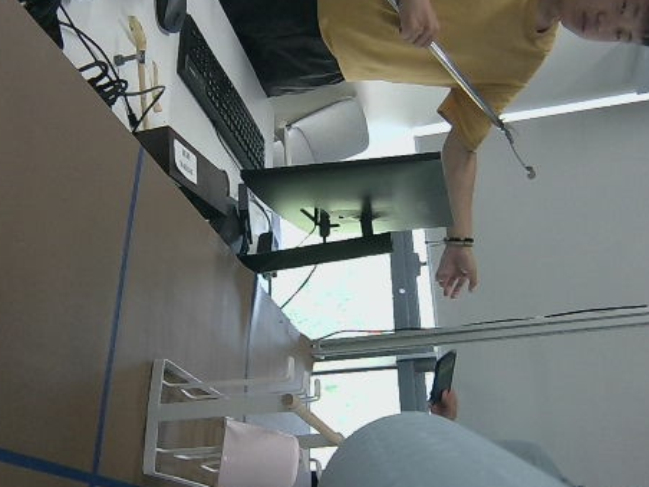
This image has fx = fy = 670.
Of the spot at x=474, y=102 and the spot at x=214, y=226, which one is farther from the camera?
the spot at x=474, y=102

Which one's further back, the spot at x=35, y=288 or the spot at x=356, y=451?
the spot at x=35, y=288

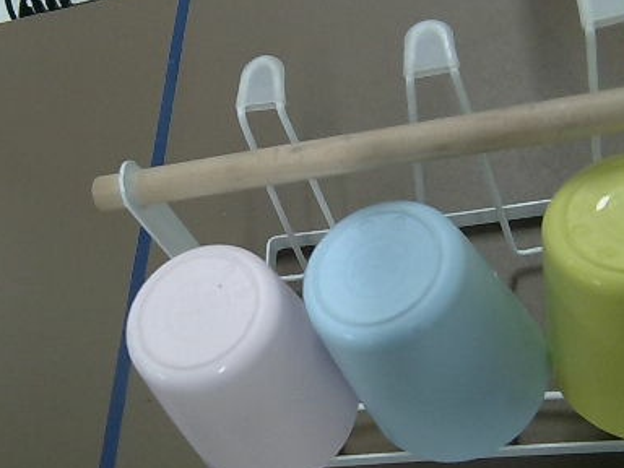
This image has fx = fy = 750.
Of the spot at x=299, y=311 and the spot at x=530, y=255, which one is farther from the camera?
the spot at x=530, y=255

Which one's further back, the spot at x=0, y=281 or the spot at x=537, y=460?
the spot at x=0, y=281

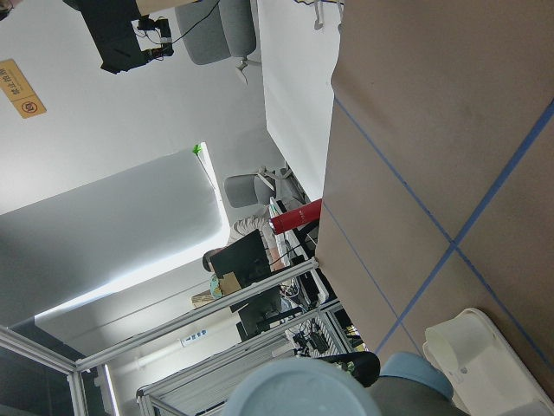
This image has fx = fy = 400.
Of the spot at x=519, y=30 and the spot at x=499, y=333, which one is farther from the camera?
the spot at x=499, y=333

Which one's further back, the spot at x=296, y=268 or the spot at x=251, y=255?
the spot at x=251, y=255

